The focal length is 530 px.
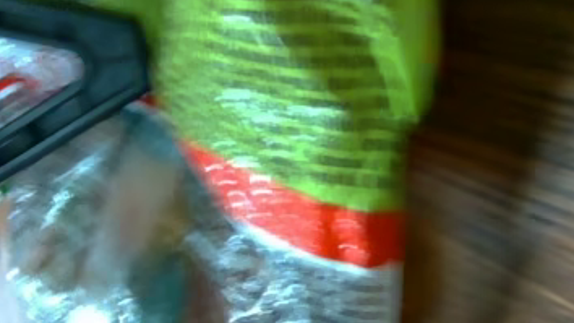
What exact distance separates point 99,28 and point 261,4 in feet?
0.180

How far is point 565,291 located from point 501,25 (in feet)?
0.115

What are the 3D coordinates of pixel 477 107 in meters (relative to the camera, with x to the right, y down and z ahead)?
(0.026, -0.007, 0.071)

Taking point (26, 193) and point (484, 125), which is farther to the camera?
point (26, 193)

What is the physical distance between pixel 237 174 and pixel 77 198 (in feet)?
0.232

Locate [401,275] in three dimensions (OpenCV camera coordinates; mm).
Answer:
(19, 19, 87)

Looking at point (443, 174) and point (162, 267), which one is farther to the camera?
point (162, 267)

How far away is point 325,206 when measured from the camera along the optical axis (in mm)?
75

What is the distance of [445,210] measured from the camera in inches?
3.06

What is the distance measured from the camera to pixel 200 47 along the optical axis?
0.264 feet

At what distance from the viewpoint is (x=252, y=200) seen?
3.29 inches

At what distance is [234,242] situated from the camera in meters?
0.099

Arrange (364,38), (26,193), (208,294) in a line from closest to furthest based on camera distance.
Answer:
(364,38)
(208,294)
(26,193)

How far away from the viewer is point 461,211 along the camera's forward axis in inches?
2.98

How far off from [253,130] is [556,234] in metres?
0.044

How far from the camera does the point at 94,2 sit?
119mm

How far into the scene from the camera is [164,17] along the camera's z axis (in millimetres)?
113

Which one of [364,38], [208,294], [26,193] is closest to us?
[364,38]

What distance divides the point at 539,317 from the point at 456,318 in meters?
0.014

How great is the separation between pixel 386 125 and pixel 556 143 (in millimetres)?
21

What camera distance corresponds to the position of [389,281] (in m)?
0.078

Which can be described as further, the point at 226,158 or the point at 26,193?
the point at 26,193

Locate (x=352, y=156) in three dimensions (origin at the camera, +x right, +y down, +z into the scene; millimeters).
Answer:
(9, -1, 71)
